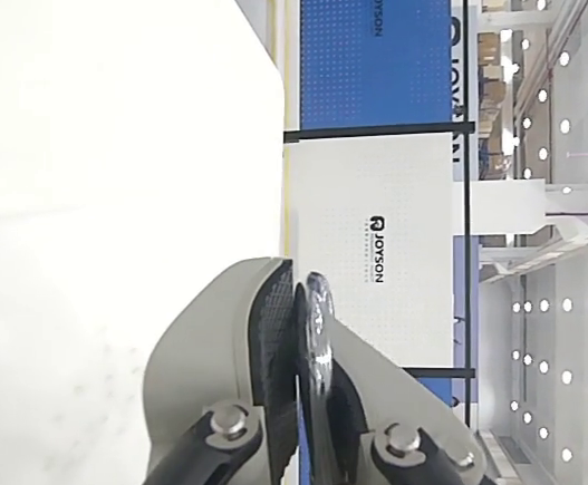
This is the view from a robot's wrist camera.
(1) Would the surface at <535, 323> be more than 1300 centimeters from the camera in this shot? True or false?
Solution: false
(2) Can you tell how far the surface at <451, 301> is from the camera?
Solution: The z-distance from the camera to the surface at <451, 301> is 293.2 centimeters.
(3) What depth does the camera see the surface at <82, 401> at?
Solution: The surface at <82, 401> appears at a camera distance of 29.4 centimeters.
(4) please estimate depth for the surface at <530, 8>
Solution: The camera is separated from the surface at <530, 8> by 795.3 centimeters.
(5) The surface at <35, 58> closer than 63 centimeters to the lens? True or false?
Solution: true
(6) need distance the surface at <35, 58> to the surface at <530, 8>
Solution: Measured in 3D, the distance from the surface at <35, 58> to the surface at <530, 8> is 908.9 centimeters.
